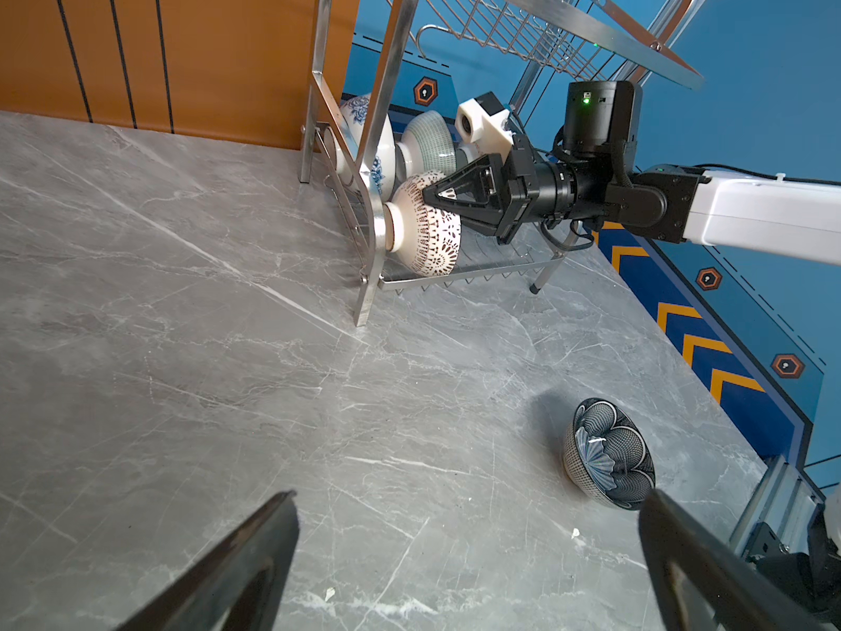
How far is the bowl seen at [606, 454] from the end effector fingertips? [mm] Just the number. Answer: 402
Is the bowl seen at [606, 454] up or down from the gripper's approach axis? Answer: down
